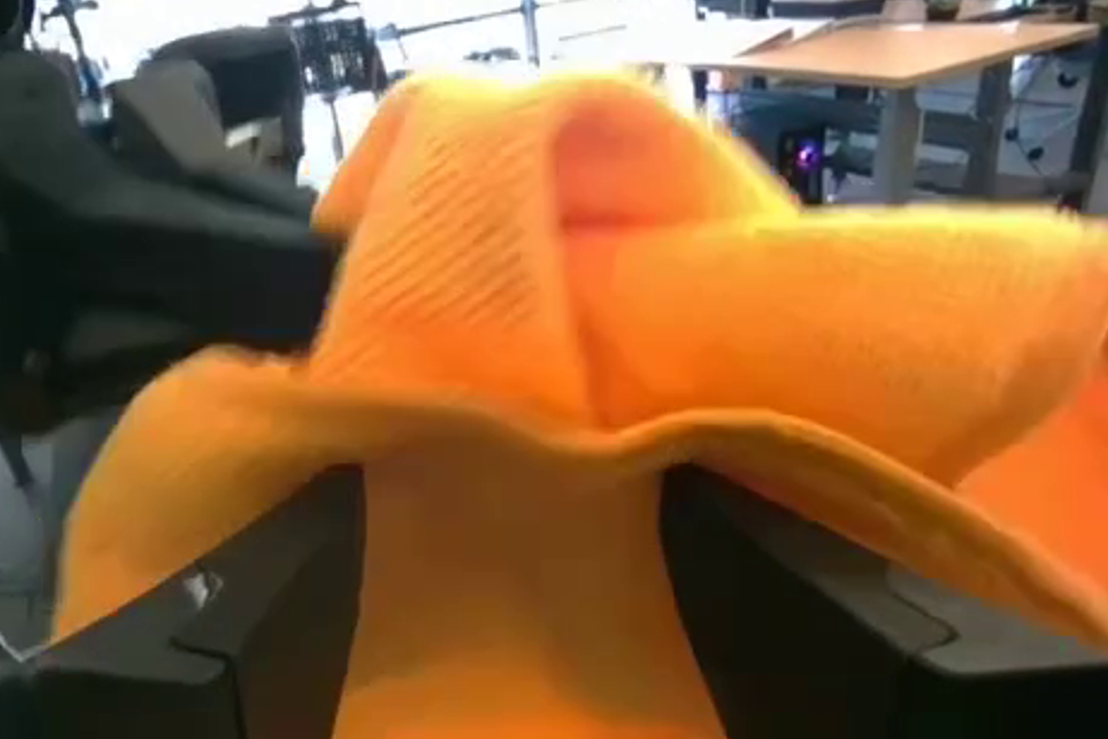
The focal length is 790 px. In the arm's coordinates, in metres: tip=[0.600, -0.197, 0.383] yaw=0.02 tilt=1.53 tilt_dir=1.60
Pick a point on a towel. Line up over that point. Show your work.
Towel: pixel (655, 305)
Going straight down, the gripper lands at: (534, 504)
Offset right in the image ≈ 0.018 m
Offset up in the image ≈ 0.001 m
Image right, in the arm's axes = (cos(yaw), sin(yaw)) = (cos(0.02), sin(0.02)) = (1.000, 0.020)
Image up, in the arm's axes = (-sin(yaw), cos(yaw)) = (-0.020, 1.000)
Move = offset right × image right + offset up × image up = 0.018 × (1.000, 0.020) + 0.001 × (-0.020, 1.000) = (0.018, 0.001) m
Goal = tip + move = (0.600, -0.197) + (0.018, 0.001) = (0.618, -0.196) m
Length of the move = √(0.018² + 0.001²) = 0.018 m
Already lined up (within 0.02 m)? 0.018 < 0.02, so yes
